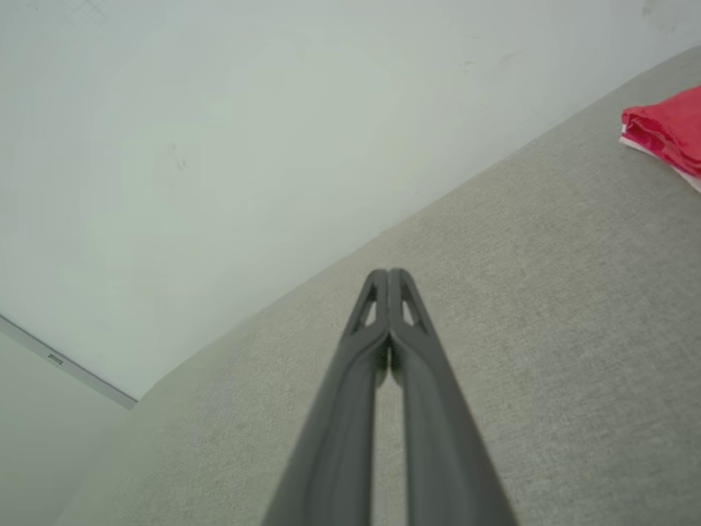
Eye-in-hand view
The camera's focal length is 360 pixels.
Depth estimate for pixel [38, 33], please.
58.0 cm.
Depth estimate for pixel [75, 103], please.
63.3 cm.
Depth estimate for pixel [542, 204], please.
29.2 cm.
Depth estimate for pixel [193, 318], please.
87.1 cm.
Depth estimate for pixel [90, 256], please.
81.3 cm.
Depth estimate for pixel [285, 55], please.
54.5 cm.
